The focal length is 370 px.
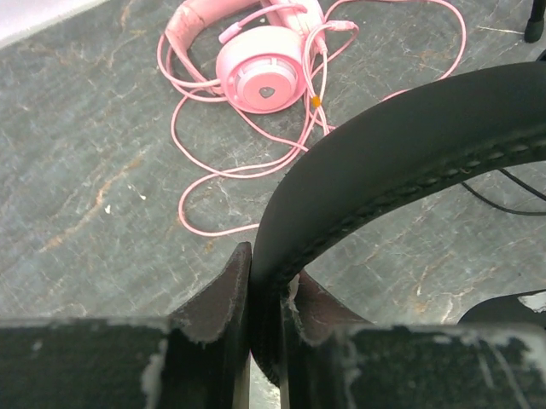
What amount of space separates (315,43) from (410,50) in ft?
0.453

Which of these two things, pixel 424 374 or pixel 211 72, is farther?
pixel 211 72

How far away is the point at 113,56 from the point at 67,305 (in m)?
0.342

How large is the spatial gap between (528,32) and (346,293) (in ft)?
1.233

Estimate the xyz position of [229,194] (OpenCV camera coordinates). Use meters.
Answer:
(-0.052, -0.012, 0.442)

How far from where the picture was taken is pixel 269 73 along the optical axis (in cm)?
38.4

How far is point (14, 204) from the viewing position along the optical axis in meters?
0.476

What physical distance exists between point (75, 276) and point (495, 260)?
475 millimetres

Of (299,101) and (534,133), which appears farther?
(299,101)

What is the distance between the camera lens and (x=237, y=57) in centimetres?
37.9

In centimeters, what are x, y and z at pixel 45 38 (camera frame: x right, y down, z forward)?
(-34.1, -24.9, 54.5)

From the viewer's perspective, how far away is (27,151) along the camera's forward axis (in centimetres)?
49.5

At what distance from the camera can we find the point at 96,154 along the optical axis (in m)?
0.480

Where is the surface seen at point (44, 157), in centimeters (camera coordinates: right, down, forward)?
(-30.7, -6.4, 48.9)

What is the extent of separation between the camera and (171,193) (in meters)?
0.452

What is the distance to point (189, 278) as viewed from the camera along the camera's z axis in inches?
16.59

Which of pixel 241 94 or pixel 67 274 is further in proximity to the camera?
pixel 67 274

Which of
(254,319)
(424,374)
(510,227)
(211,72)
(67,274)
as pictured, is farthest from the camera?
(211,72)

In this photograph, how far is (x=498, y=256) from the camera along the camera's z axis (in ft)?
1.267

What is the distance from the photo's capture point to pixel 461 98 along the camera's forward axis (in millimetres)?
75

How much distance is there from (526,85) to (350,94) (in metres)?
0.404

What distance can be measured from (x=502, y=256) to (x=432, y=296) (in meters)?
0.085

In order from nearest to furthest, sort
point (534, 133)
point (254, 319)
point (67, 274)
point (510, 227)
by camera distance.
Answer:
point (534, 133) < point (254, 319) < point (510, 227) < point (67, 274)
